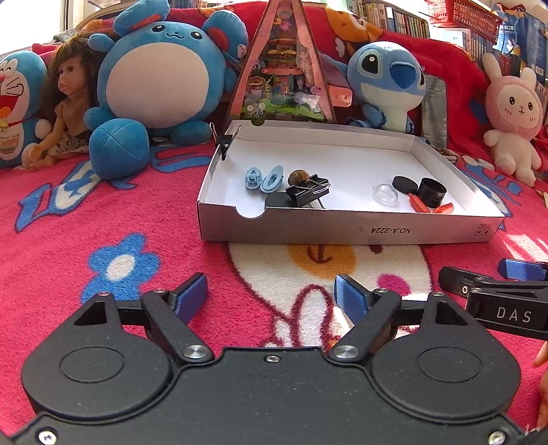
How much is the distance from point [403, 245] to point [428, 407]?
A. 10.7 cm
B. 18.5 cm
B. 18.5 cm

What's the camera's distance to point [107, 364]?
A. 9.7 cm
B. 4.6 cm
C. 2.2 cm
B. 4.6 cm

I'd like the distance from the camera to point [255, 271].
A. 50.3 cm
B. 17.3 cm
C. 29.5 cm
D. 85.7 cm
B. 17.3 cm

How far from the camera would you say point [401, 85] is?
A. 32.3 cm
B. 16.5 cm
A. 32.3 cm

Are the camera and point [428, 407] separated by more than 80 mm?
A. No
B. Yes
A. No

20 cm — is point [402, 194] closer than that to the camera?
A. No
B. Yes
A. No

